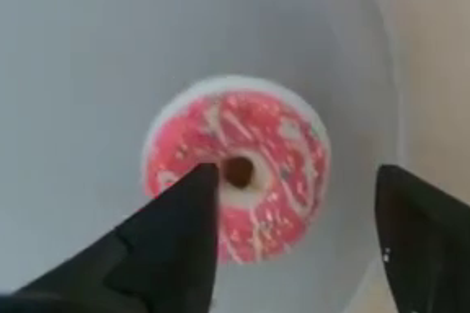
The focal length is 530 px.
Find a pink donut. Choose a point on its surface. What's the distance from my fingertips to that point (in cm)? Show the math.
Where the fingertips would meet: pixel (301, 200), depth ≈ 10.9 cm
Pink donut: pixel (240, 124), depth ≈ 12.4 cm
Forward = object depth − fingertip depth = 12.4 − 10.9 = 1.5 cm
Right of the fingertips ≈ -1.3 cm
Down from the fingertips ≈ -1.5 cm
Distance = √(forward² + right² + down²) = √(1.5² + (-1.3)² + (-1.5)²) = 2.5 cm
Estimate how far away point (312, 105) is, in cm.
13.9
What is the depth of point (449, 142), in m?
0.147
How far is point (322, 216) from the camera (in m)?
0.148
